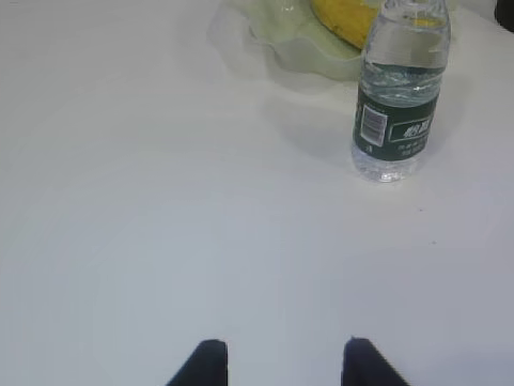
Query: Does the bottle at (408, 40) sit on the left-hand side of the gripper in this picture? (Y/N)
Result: N
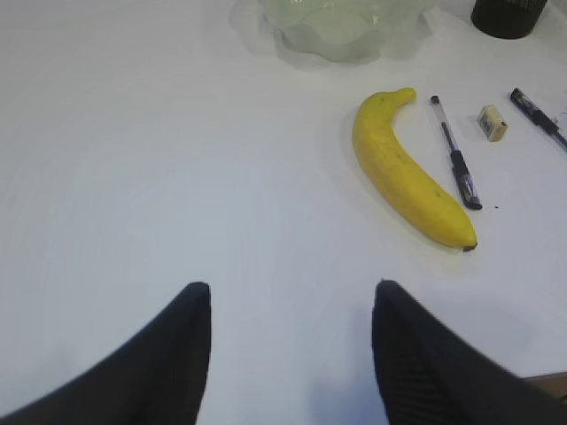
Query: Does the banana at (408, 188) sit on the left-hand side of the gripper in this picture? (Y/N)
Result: N
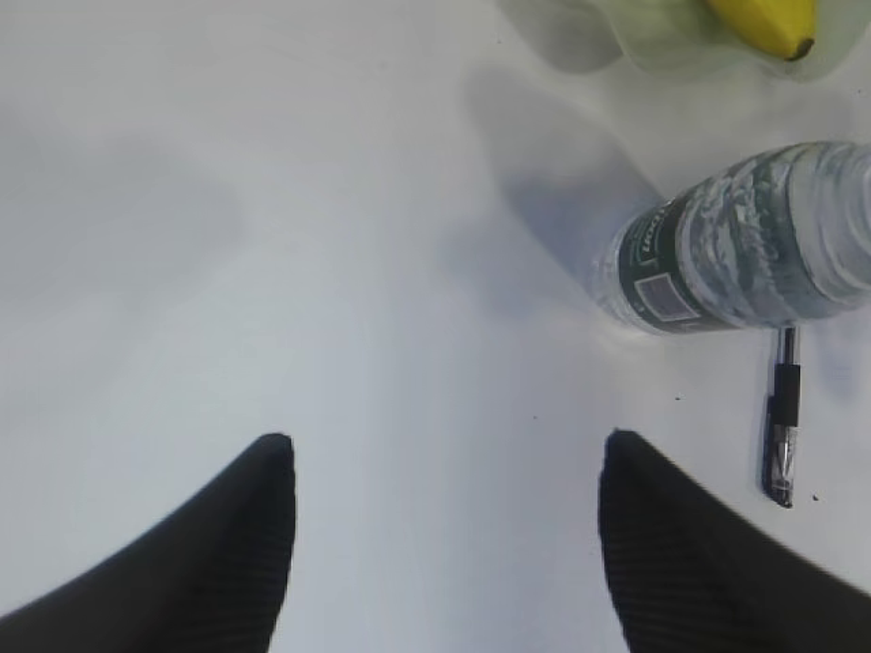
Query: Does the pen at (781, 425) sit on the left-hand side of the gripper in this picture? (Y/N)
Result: N
